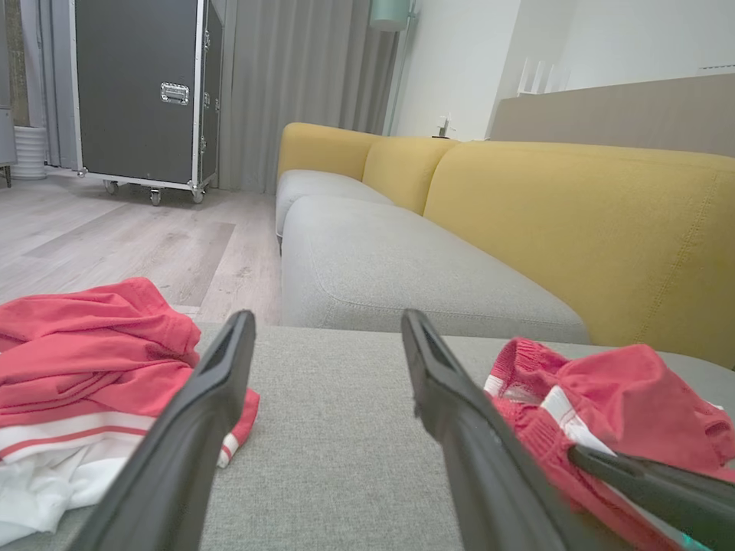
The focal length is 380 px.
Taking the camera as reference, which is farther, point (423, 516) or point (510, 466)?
point (423, 516)

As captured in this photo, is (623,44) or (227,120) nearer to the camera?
(623,44)

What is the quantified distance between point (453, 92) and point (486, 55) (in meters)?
0.312

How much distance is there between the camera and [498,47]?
1854 mm

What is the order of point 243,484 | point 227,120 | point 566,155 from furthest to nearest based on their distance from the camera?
1. point 227,120
2. point 566,155
3. point 243,484

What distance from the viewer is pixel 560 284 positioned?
912 mm

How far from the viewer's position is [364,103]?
3446 millimetres

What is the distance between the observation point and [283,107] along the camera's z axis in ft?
10.765

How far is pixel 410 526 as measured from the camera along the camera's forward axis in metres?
0.207

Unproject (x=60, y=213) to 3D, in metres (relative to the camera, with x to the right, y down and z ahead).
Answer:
(-1.605, -0.329, 1.781)

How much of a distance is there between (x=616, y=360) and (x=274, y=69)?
11.628 feet

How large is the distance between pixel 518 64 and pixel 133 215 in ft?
6.954

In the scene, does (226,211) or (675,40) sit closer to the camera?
(675,40)

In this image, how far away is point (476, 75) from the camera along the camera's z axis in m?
2.017

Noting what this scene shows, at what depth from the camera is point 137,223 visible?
186.7cm

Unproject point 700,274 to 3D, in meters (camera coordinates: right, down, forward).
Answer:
(0.581, -0.001, 0.700)

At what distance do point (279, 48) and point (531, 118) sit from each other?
7.956 feet

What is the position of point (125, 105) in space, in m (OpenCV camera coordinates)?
(-1.412, -1.006, 2.065)

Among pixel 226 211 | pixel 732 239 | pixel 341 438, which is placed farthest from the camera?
pixel 226 211

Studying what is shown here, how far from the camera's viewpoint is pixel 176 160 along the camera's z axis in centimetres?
223.5

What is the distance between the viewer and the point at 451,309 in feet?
2.298

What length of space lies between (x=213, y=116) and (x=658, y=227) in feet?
9.338

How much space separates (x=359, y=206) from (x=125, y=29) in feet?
5.862
